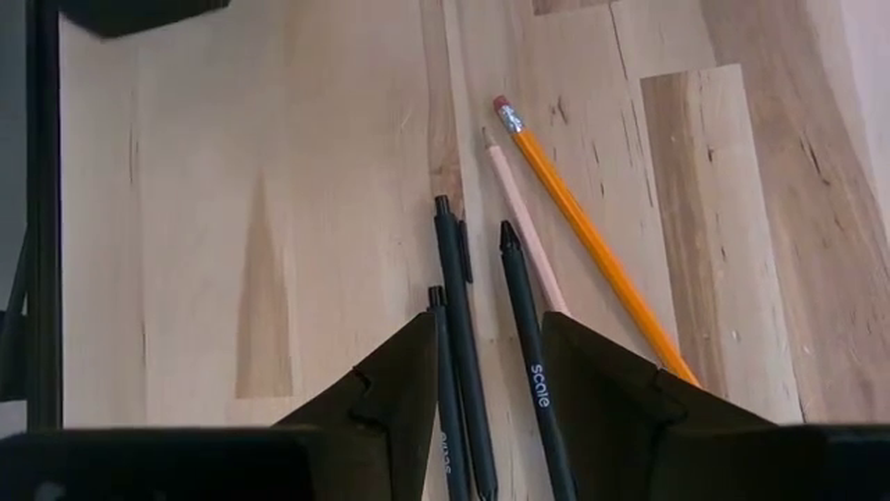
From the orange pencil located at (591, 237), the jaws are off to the left as seen in the photo.
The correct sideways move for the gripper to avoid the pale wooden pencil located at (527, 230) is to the left.
